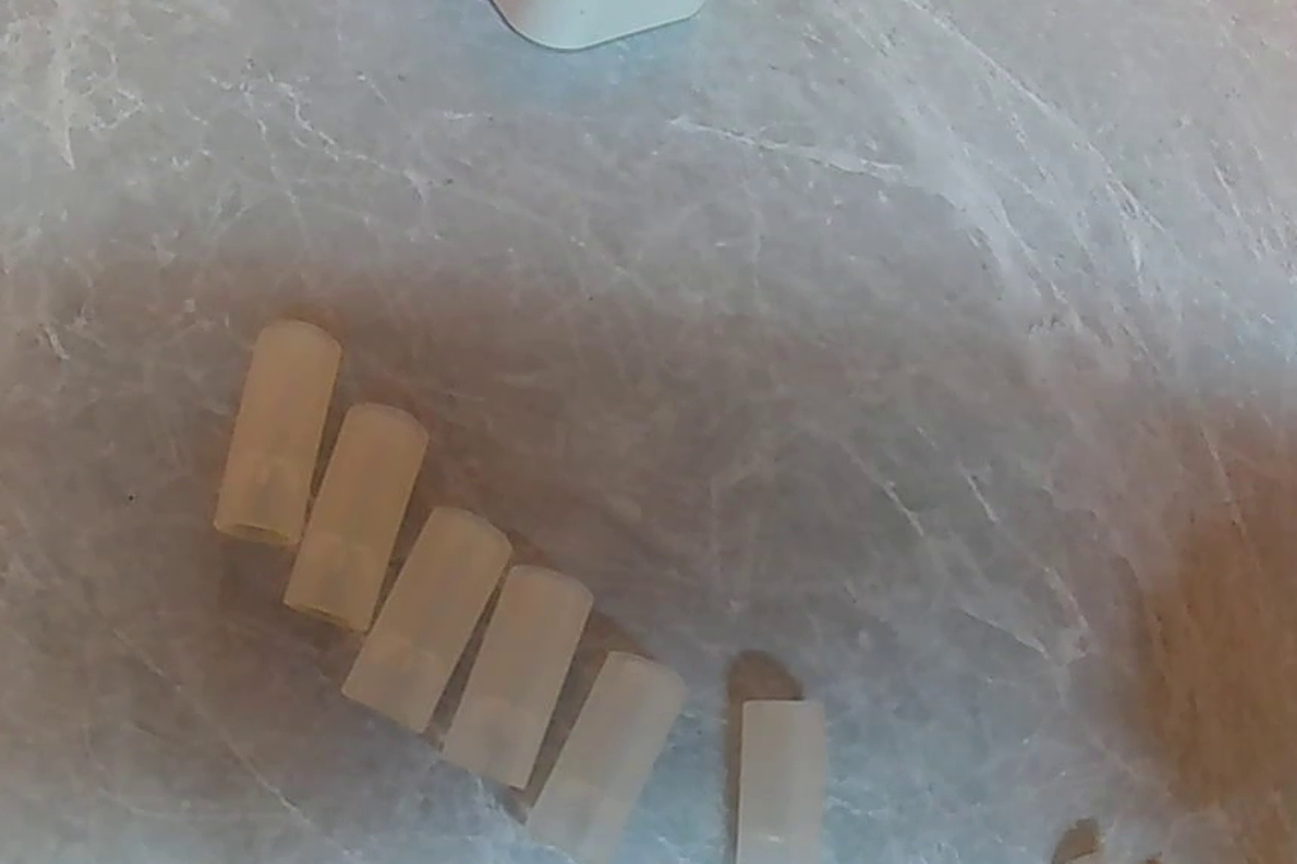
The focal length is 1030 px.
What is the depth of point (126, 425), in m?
0.158
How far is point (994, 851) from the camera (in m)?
0.208
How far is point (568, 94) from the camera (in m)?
0.198
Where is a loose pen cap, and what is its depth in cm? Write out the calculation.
Position in the image: (459, 616)
Opposite edges: (381, 714), (478, 516)
Size in pixels = √((478 − 381)² + (714 − 516)²) = 220 px
Physical size ≈ 3.7 cm
Distance = focal length × physical size / size in pixels = 1030 × 3.7 / 220 = 17.3 cm
